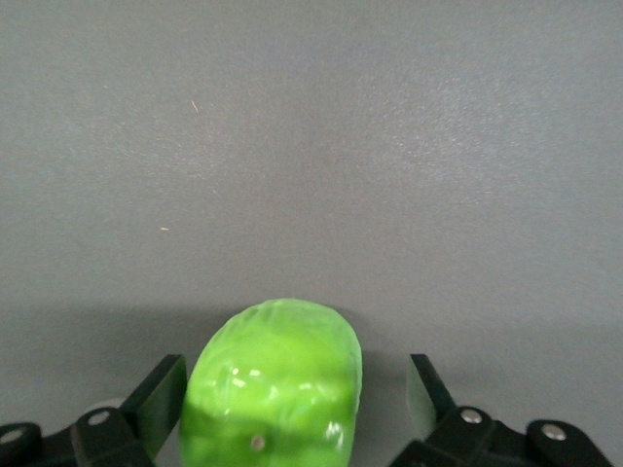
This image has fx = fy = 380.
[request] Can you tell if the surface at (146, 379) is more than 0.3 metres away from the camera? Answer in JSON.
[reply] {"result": false}
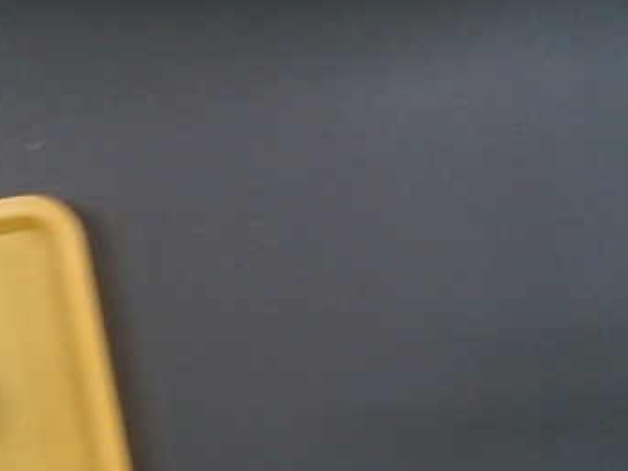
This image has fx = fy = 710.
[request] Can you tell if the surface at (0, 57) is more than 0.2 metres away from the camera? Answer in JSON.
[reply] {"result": true}
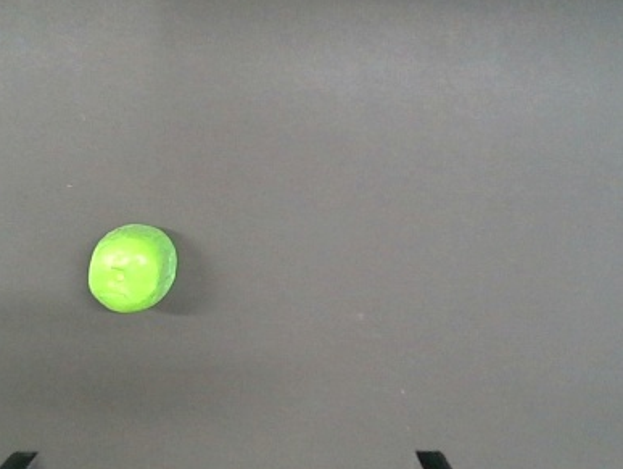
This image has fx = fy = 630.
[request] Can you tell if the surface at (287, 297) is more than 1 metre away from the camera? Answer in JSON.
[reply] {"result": false}
